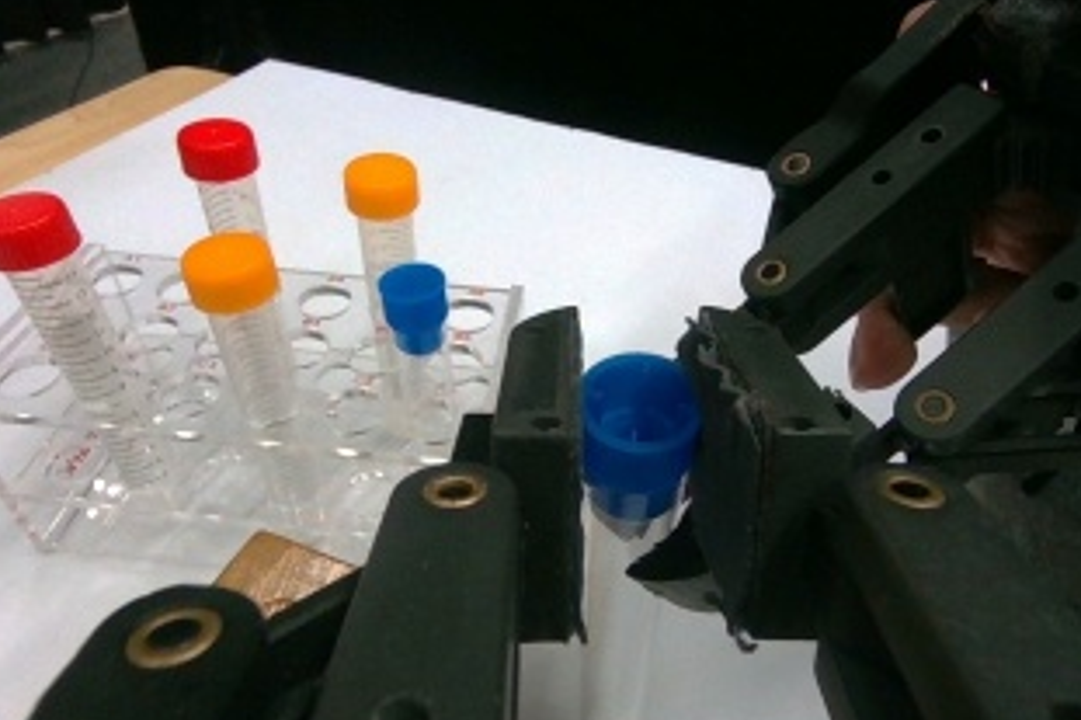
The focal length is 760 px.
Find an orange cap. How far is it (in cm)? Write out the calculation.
Pixel: (231, 273)
Endpoints: (229, 234), (229, 311)
Apparent span = 311 - 234 = 77 px
True span ≈ 1.9 cm
Distance from the camera = focal length × true span / apparent span = 760 × 1.9 / 77 = 18.8 cm
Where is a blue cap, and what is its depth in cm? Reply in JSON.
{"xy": [641, 408], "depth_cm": 9.5}
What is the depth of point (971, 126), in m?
0.124
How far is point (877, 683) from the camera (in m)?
0.063
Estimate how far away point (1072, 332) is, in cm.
9.7
